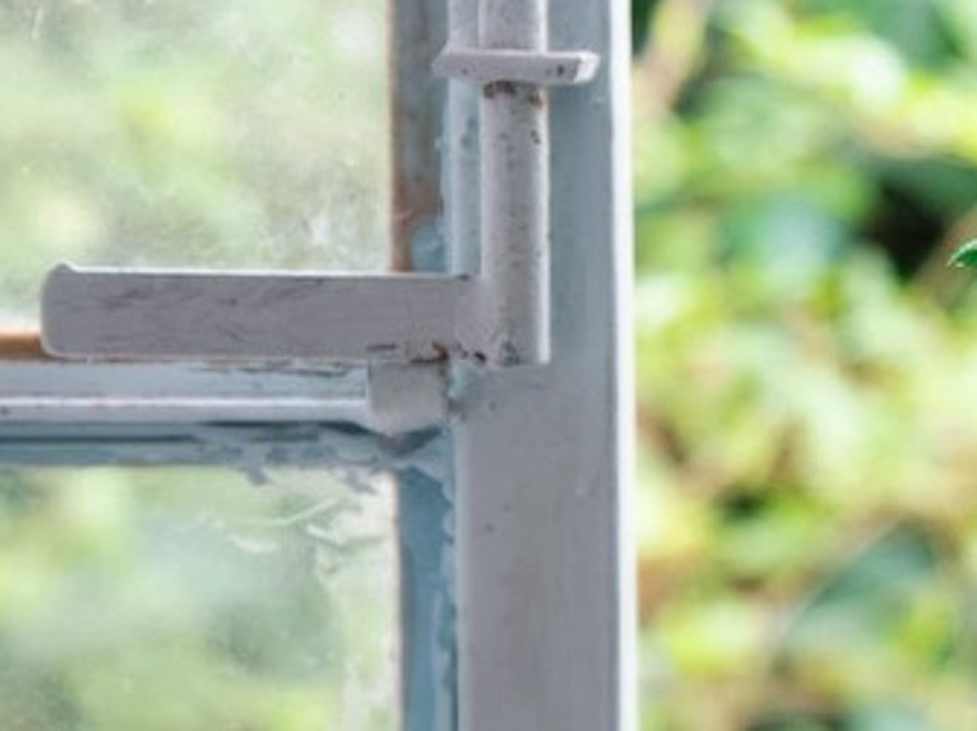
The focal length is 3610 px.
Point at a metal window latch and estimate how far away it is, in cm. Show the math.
Position in the image: (320, 297)
Endpoints: (59, 355), (598, 71)
Apparent span = √((598 − 59)² + (355 − 71)²) = 609 px
Real span ≈ 10.8 cm
Depth = focal length × real span ÷ apparent span = 3610 × 10.8 ÷ 609 = 64.0 cm
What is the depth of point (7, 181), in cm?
68.4
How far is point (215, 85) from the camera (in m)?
0.691
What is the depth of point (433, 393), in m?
0.659
